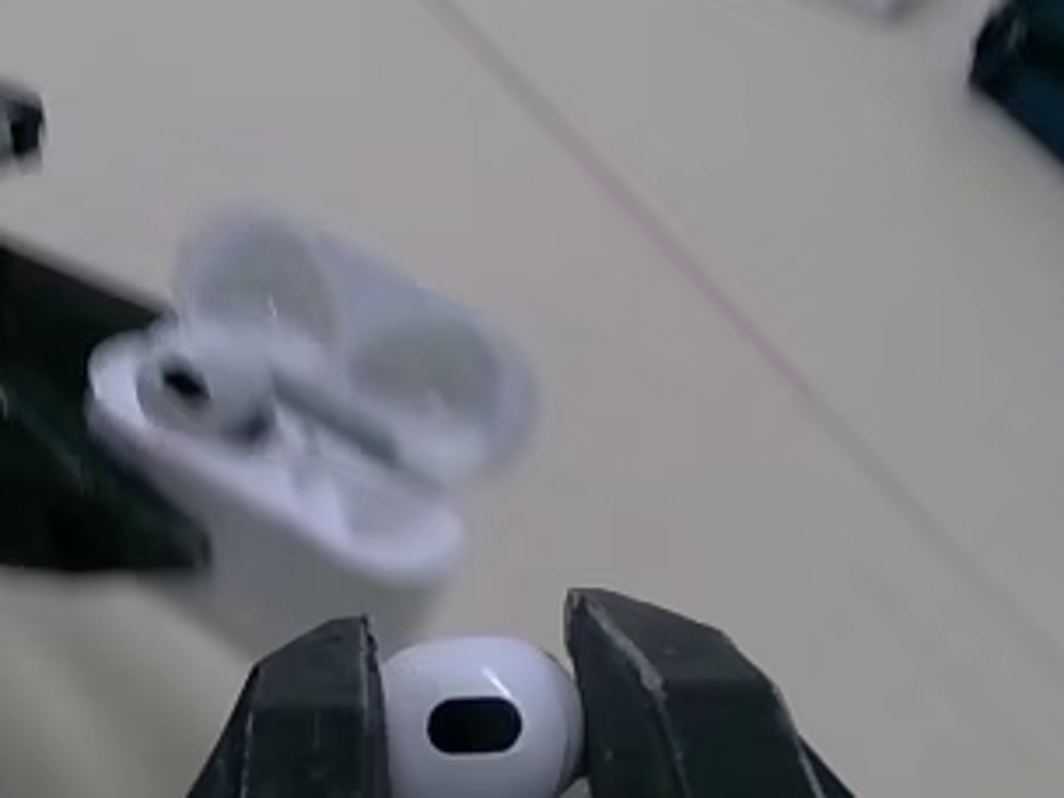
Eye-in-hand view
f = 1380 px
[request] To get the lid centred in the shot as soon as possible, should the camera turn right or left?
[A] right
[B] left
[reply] B
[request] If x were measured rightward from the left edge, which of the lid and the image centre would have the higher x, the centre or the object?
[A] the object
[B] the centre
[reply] B
